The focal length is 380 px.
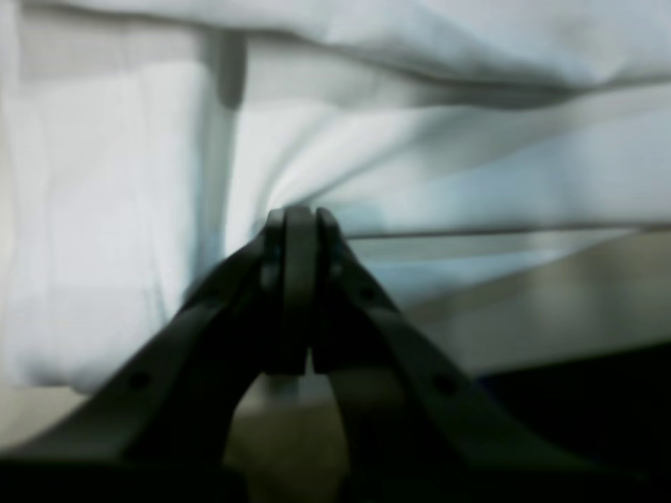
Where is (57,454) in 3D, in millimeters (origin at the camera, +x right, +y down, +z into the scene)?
(-35, 26, 45)

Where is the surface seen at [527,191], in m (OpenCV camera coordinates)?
(0.067, -0.021, 0.140)

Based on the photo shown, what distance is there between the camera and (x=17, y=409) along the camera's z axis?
13.1 centimetres

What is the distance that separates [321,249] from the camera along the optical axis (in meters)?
0.102

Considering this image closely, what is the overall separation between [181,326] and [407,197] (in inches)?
3.51

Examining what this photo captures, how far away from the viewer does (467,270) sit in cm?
14.0

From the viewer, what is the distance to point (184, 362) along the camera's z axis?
0.064 m

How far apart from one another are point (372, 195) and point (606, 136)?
3.47 inches

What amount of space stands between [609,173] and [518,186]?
0.035 metres

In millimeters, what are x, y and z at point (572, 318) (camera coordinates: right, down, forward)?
(94, 27, 160)

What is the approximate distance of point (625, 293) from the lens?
160mm

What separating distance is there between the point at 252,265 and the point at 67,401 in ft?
0.337

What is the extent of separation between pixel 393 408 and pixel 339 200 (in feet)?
0.256

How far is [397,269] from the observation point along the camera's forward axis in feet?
0.446

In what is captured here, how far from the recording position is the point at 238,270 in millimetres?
92

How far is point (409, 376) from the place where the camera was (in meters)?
0.064

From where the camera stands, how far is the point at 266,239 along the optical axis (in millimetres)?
103

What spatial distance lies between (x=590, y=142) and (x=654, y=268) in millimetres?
58
